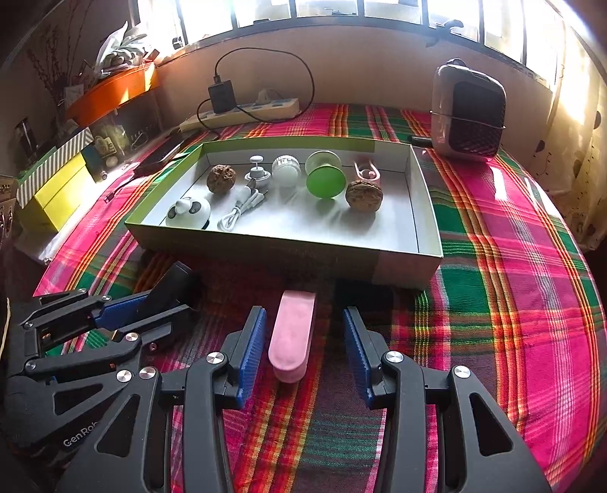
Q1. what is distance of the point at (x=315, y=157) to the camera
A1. 19.6 cm.

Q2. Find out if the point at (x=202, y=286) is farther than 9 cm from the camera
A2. Yes.

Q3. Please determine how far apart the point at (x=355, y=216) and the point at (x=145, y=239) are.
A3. 18.2 cm.

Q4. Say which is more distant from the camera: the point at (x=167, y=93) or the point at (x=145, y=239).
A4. The point at (x=167, y=93).

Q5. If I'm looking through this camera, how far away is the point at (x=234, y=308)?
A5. 14.3 cm.

